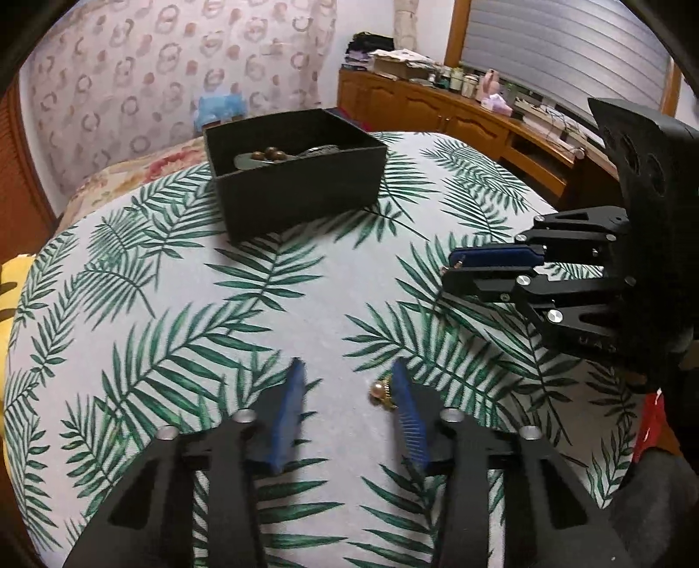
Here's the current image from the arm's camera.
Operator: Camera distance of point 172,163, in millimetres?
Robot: 840 millimetres
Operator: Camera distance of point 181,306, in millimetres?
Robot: 146 millimetres
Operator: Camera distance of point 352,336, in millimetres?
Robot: 147 millimetres
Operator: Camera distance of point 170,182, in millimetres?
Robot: 230 millimetres
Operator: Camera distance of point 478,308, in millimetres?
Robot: 168 millimetres
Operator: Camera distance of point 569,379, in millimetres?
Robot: 138 millimetres
